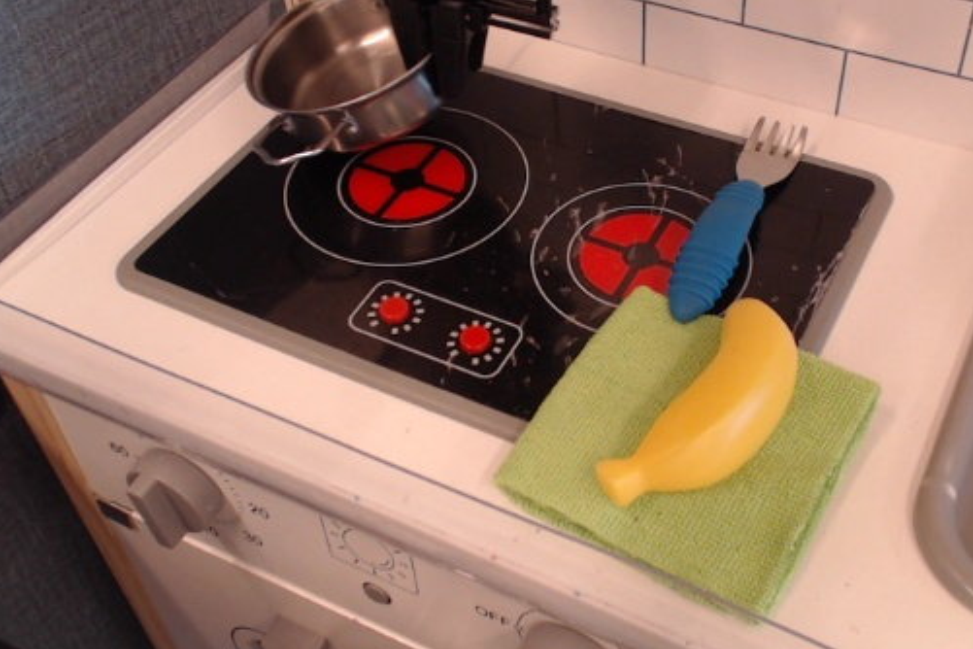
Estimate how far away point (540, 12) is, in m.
0.474
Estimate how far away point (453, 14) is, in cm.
47.5
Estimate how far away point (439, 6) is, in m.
0.475
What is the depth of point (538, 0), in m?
0.470
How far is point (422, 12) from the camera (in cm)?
49.2
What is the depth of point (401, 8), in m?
0.483
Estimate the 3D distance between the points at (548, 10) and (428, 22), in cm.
5.9
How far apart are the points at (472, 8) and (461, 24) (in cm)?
0.8
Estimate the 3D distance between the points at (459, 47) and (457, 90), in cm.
2.4
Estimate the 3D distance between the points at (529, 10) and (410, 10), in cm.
4.9
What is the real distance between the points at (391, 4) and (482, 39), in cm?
4.5
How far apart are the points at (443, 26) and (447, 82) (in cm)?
3.0
